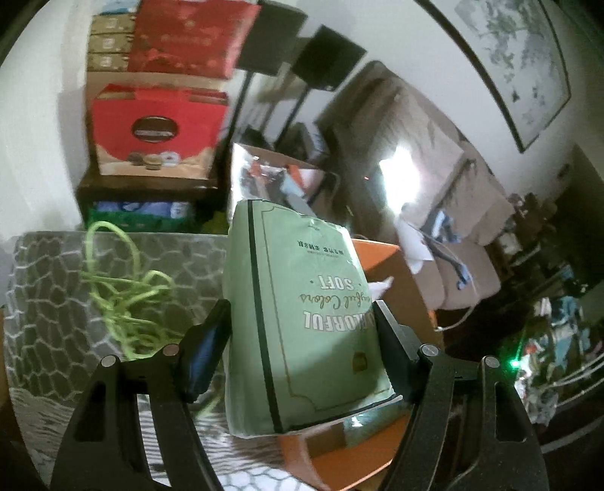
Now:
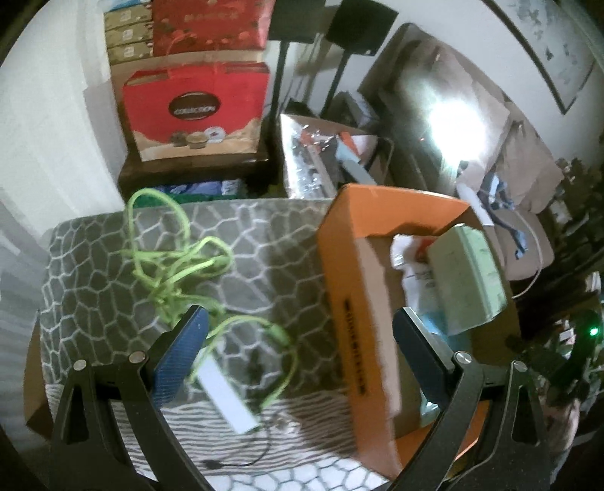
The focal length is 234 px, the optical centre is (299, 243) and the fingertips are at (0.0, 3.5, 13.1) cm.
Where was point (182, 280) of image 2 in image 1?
[131, 305]
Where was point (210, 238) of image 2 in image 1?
[156, 271]
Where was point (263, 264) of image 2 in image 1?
[200, 295]
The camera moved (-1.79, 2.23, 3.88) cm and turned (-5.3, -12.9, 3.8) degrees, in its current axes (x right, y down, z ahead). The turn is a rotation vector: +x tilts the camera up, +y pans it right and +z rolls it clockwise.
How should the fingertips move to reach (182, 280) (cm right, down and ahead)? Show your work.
Match in image 1: (131, 305)
Lens distortion: too large to triangulate
Estimated depth ≈ 23.0 cm
Right of the camera ≈ -12.8 cm
Down from the camera ≈ 4.1 cm
Offset = (right, down, depth) - fingertips = (-12.8, 4.1, 23.0) - (0.0, 3.5, 13.1) = (-12.8, 0.6, 9.9) cm
Between the fingers? no
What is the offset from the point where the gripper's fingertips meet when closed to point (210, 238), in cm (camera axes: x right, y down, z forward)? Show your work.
Match in image 1: (156, 271)
Lens distortion: too large to triangulate
Estimated depth ≈ 25.1 cm
Right of the camera ≈ -10.2 cm
Down from the camera ≈ -0.6 cm
Offset = (right, down, depth) - fingertips = (-10.2, -0.6, 25.1) - (0.0, 3.5, 13.1) = (-10.2, -4.1, 12.0) cm
Between the fingers? no
